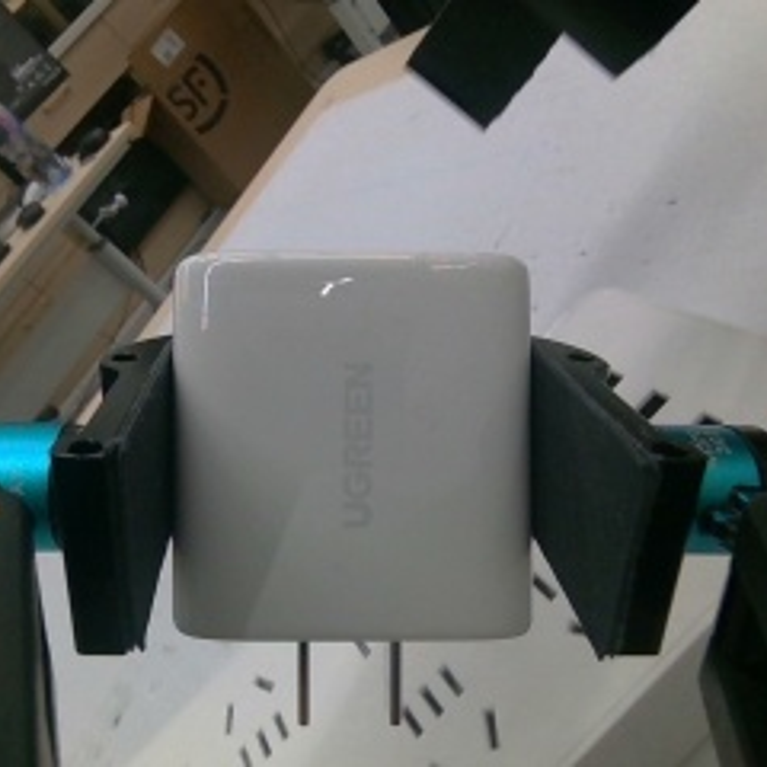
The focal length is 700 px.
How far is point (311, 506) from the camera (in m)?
0.09
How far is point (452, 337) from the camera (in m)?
0.09
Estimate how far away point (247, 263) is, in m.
0.09
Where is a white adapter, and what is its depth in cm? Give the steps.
Location: (353, 356)
Edge pixels: (351, 257), (351, 637)
Span in pixels = 637 − 257 = 380 px
Actual span ≈ 5.0 cm
Distance = focal length × actual span / span in pixels = 700 × 5.0 / 380 = 9.2 cm
